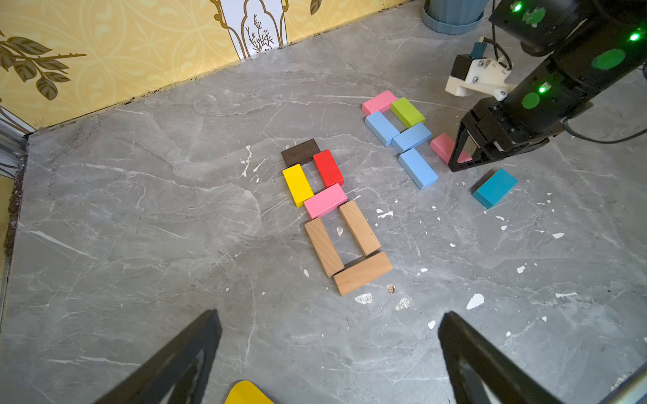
- how far to strafe and how far to raise or lower to aim at the green block at <405, 111>
(Unit: cm) Roughly is fine.
- Right 14 centimetres, up 3 centimetres.
- How far should I advance the hand so its fingertips are level with the bright pink block at <441, 145>, in cm? Roughly is fine.
- 30 centimetres.
- What side-to-side motion aligns the claw with the bright pink block at <441, 145>, in cm? Roughly is fine.
- Right 19 centimetres.
- The green block at <405, 111> — depth, in cm? Roughly is fine.
- 40 centimetres.
- What is the distance that the fingertips are from the red block at <327, 166>, in cm? Roughly is fine.
- 28 centimetres.
- Gripper needs to go left or right to reach the yellow block at <295, 177>?
- Left.
